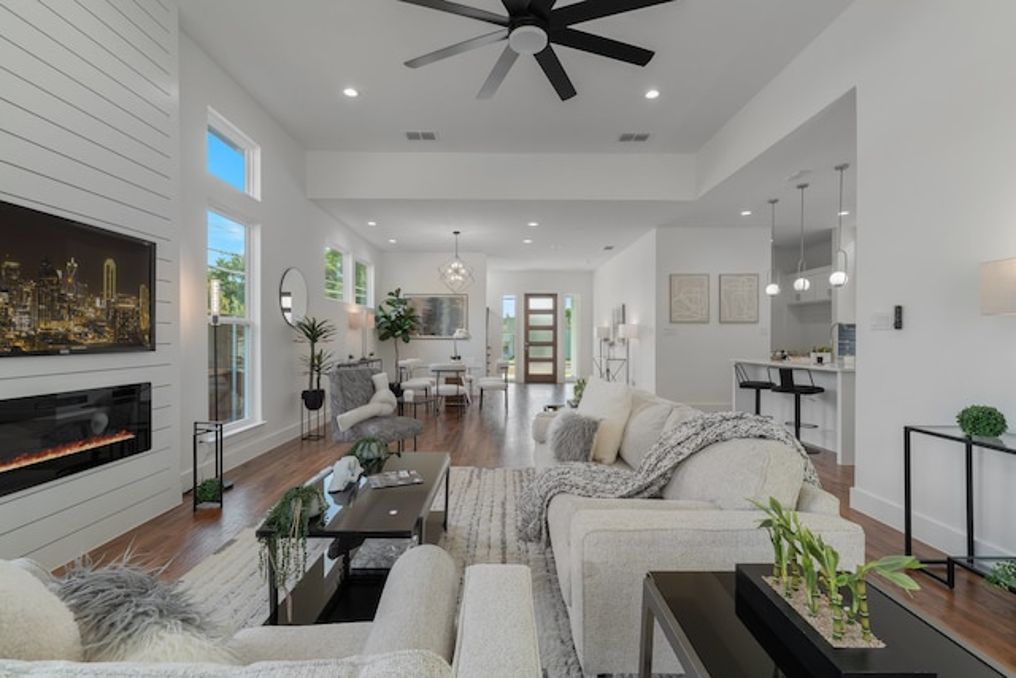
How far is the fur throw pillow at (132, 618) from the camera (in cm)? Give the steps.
Opposite edges: (49, 585), (236, 663)
Actual size ≈ 31.7 cm
Size in the image = √((236 - 49)² + (663 - 585)²) = 203 px
Focal length ≈ 470 px
Depth = focal length · actual size / size in the image = 470 · 31.7 / 203 = 73.4 cm
